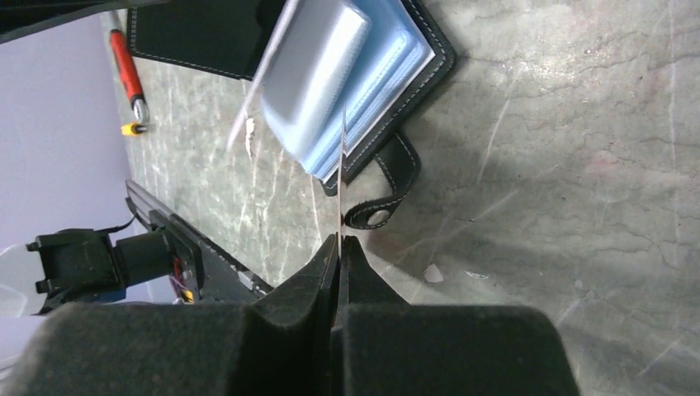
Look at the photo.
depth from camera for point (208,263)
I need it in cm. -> 40.7 cm
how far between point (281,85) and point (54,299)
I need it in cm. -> 38.9 cm
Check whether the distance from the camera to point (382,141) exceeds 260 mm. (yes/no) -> No
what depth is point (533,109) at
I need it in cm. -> 11.5 cm
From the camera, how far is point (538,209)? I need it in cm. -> 12.0 cm
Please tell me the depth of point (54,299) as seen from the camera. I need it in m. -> 0.378 m
